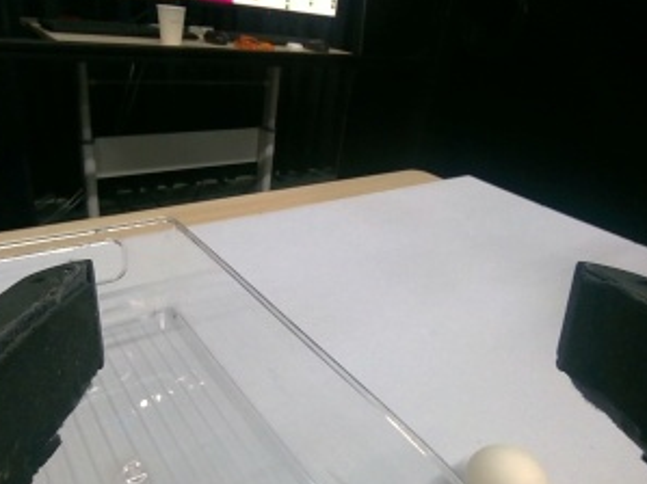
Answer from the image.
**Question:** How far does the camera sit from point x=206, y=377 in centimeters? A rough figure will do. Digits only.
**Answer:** 30

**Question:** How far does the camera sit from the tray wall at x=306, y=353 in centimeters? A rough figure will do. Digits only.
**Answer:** 34

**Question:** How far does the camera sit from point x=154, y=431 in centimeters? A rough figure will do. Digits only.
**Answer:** 26

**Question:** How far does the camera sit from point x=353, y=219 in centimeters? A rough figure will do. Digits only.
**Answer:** 56

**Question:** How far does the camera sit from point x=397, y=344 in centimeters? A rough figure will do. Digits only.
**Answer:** 37

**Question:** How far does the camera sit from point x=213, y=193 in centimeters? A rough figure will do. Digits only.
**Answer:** 227

